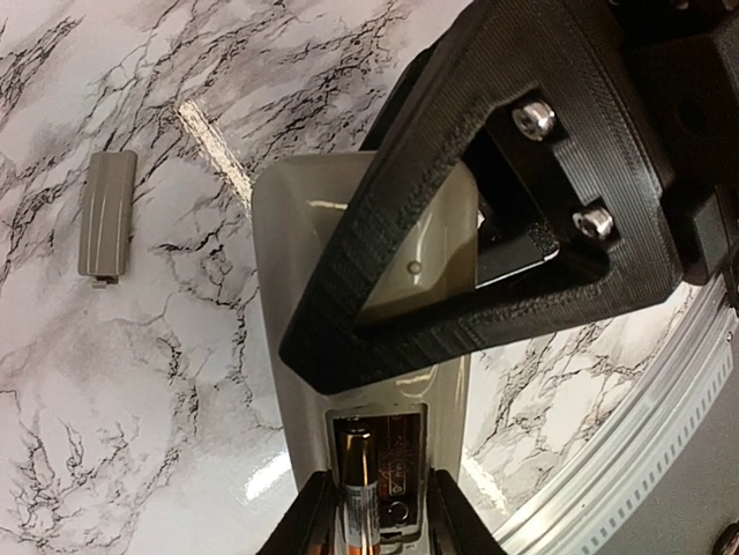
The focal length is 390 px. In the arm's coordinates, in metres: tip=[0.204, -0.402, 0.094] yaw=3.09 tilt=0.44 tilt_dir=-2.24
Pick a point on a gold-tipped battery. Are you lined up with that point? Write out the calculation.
Gold-tipped battery: pixel (358, 451)
Going straight down, the gripper lands at: (380, 488)
Gap right in the picture ≈ -0.007 m
Gap up in the picture ≈ 0.013 m
Picture right, in the arm's axes = (cos(yaw), sin(yaw)) = (cos(3.09), sin(3.09)) = (-0.999, 0.052)
Picture up, in the arm's axes = (-sin(yaw), cos(yaw)) = (-0.052, -0.999)
Move = gap right × picture right + gap up × picture up = -0.007 × (-0.999, 0.052) + 0.013 × (-0.052, -0.999) = (0.006, -0.013) m
New position = tip + move = (0.204, -0.402) + (0.006, -0.013) = (0.210, -0.415) m
Distance to move = √(0.006² + (-0.013)²) = 0.014 m
Lined up (within 0.02 m)? 0.014 < 0.02, so yes
